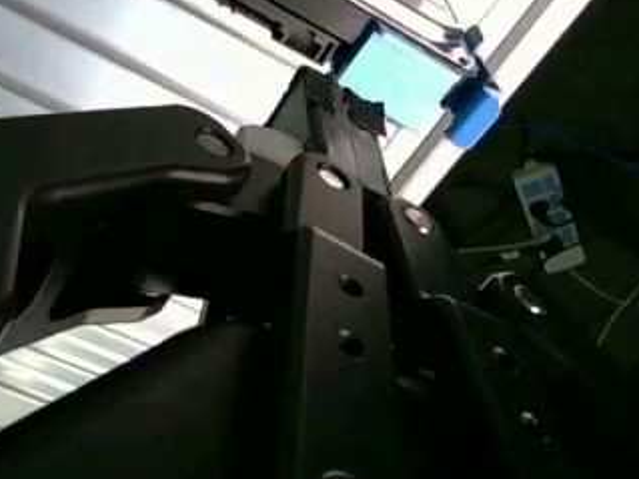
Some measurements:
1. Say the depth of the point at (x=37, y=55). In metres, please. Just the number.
0.360
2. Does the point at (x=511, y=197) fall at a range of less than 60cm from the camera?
no
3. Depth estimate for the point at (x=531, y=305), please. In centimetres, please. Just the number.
12.0
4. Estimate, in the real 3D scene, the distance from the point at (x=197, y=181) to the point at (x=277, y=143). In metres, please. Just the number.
0.033
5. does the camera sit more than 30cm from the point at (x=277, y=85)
yes
